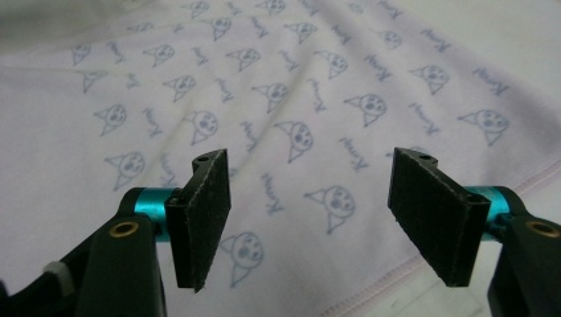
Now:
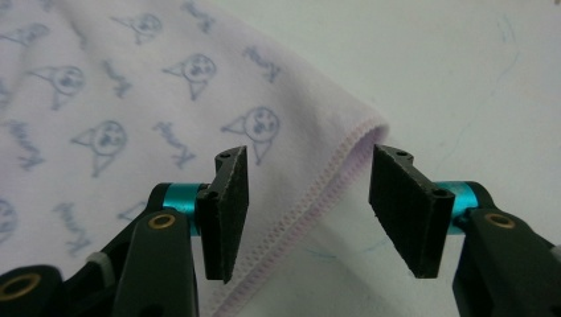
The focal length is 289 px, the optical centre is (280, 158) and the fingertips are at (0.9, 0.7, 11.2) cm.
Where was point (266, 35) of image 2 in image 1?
[496, 62]
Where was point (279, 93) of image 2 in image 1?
[507, 103]
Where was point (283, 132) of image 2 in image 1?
[513, 129]
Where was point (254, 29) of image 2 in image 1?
[483, 58]
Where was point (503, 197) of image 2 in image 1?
out of view
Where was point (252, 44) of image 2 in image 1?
[482, 67]
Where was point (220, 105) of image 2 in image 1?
[454, 101]
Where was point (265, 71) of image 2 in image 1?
[492, 87]
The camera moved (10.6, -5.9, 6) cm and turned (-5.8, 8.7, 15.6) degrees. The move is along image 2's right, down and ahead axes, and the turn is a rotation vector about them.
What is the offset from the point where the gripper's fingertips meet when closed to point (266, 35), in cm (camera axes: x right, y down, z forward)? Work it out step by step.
Same point in image 1: (496, 62)
Lens distortion: small
Without the rotation = (496, 62) rotated by (5.8, -8.7, -15.6) degrees = (408, -9)
Shift in x = 408 - 266 = 142 px
Pixels from centre = 408 - 280 = 128 px
Depth = (focal length × move right - pixels from centre × move ahead) / shift = (289 × 10.6 - 128 × 6) / 142 = (3063.4 - 768) / 142 = 2295.4 / 142 = 16.2 cm
Right of the camera = (x - centre x) × depth / focal length = (266 - 280) × 16.2 / 289 = -0.8 cm
Down from the camera = (y - centre y) × depth / focal length = (35 - 158) × 16.2 / 289 = -6.9 cm
From the fingertips = (right, down, depth) - fingertips = (-0.8, -6.9, 16.2) - (0.9, 0.7, 11.2) = (-1.7, -7.6, 5.0) cm
Between the fingers? no
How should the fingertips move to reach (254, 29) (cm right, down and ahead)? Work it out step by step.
Same point in image 1: (483, 58)
Lens distortion: small
Without the rotation = (483, 58) rotated by (5.8, -8.7, -15.6) degrees = (396, -10)
Shift in x = 396 - 254 = 142 px
Pixels from centre = 396 - 280 = 116 px
Depth = (focal length × move right - pixels from centre × move ahead) / shift = (289 × 10.6 - 116 × 6) / 142 = (3063.4 - 696) / 142 = 2367.4 / 142 = 16.7 cm
Right of the camera = (x - centre x) × depth / focal length = (254 - 280) × 16.7 / 289 = -1.5 cm
Down from the camera = (y - centre y) × depth / focal length = (29 - 158) × 16.7 / 289 = -7.5 cm
From the fingertips = (right, down, depth) - fingertips = (-1.5, -7.5, 16.7) - (0.9, 0.7, 11.2) = (-2.4, -8.2, 5.5) cm
Between the fingers? no
